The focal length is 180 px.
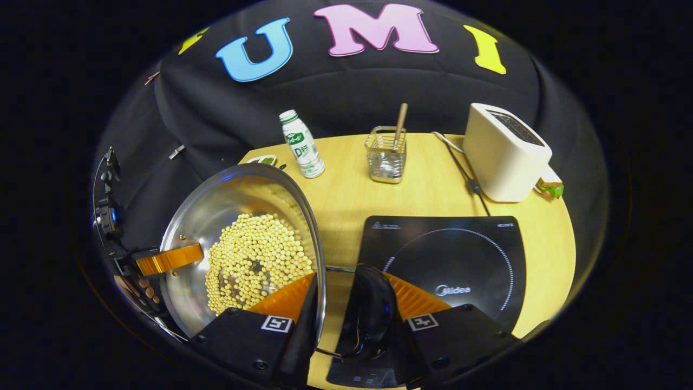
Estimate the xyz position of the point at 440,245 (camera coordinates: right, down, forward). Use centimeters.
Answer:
(13.5, 7.5, 21.7)

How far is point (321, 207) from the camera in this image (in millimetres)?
387

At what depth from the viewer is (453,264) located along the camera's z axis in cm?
19.2

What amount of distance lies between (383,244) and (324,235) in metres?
0.134

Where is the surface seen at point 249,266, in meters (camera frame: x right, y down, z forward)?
(-0.123, 0.096, 0.179)

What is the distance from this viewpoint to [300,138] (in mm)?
369

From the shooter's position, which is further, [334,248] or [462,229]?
[334,248]

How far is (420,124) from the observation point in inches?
23.02

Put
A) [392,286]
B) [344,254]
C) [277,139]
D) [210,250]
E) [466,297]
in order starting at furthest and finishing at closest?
[277,139], [344,254], [210,250], [466,297], [392,286]

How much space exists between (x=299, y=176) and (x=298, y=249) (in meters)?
0.338

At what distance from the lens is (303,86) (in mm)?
524

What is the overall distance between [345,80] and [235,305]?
2.424 ft

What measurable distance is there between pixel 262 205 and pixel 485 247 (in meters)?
0.321

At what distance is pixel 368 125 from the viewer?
636mm

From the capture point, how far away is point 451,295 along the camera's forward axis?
0.164 metres

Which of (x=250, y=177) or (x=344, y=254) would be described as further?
(x=344, y=254)

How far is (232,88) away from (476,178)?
3.030 feet

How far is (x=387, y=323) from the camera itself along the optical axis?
0.067m

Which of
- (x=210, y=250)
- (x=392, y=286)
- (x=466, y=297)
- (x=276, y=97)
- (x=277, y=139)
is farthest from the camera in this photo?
(x=277, y=139)

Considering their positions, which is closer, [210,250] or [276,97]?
[210,250]

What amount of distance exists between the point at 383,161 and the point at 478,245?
0.845 feet

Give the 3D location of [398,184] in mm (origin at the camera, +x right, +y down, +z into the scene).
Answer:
(117, -39, 382)

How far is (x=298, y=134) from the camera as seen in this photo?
0.361 meters
